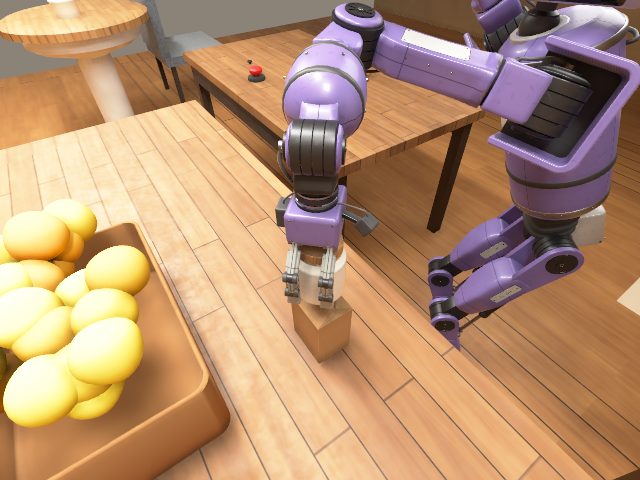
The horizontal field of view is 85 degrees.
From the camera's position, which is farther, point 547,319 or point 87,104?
point 87,104

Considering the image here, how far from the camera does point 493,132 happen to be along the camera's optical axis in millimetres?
3127

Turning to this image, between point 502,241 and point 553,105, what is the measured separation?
2.113 feet

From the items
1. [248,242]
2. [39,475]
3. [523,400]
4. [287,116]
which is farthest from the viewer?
[523,400]

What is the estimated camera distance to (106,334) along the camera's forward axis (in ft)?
1.421

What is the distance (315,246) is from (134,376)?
472 mm

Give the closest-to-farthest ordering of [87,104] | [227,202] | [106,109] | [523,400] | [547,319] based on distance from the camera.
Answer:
1. [227,202]
2. [523,400]
3. [547,319]
4. [106,109]
5. [87,104]

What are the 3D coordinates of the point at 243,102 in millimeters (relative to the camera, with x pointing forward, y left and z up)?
(1794, 390, 700)

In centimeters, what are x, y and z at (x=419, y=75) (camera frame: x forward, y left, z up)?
(63.5, -17.9, 29.6)

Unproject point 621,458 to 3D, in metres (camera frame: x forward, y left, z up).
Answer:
(1.335, -1.142, -0.828)

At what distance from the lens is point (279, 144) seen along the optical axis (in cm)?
45.2

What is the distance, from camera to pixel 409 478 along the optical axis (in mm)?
584

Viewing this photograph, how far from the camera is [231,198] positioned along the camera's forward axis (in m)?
1.125

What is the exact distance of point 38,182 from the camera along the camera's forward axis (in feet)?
3.945

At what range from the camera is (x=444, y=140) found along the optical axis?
9.973 feet

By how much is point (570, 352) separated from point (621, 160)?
2024 millimetres

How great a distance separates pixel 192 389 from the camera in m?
0.681

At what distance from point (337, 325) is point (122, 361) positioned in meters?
0.362

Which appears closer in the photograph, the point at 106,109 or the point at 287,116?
the point at 287,116

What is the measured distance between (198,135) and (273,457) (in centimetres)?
120.9

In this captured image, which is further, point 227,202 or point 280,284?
point 227,202

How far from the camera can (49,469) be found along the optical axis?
589 mm

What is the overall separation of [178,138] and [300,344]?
104.3 cm
